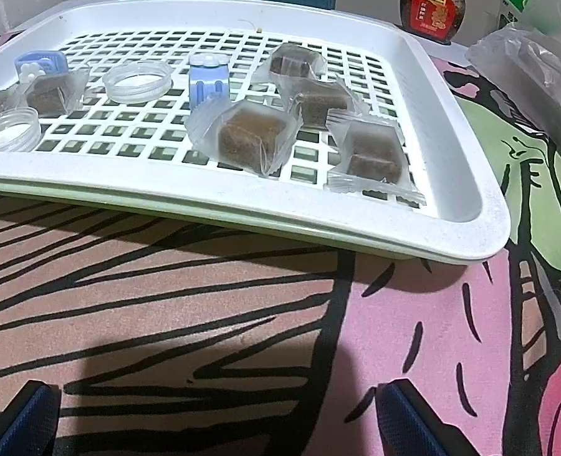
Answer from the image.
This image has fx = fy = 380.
Between the spot at pixel x=178, y=55 and the spot at pixel x=461, y=87, the one more in the foreground is the spot at pixel x=178, y=55.
The distance between the lens and the spot at pixel x=427, y=37 is 43 cm.
The scene depth at the spot at pixel x=210, y=339 is 12 cm.
